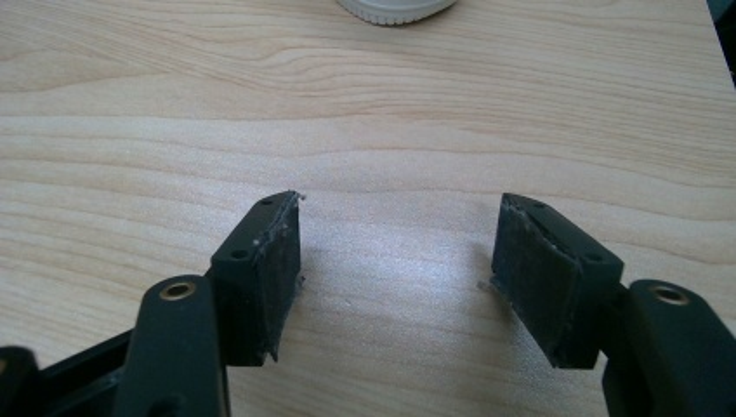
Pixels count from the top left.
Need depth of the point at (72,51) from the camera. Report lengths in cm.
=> 15.2 centimetres
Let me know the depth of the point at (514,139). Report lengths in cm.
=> 13.1 centimetres
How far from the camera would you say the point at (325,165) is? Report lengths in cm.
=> 12.5 centimetres
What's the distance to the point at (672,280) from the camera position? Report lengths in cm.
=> 10.7 centimetres
